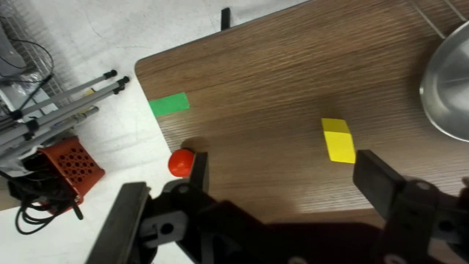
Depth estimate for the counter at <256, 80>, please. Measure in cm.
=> about 33.5 centimeters
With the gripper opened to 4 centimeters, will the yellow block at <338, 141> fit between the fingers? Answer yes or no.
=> yes
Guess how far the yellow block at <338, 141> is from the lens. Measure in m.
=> about 0.303 meters
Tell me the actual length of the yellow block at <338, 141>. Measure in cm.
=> about 5.5 centimeters
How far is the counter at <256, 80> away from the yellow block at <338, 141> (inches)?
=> about 4.7 inches
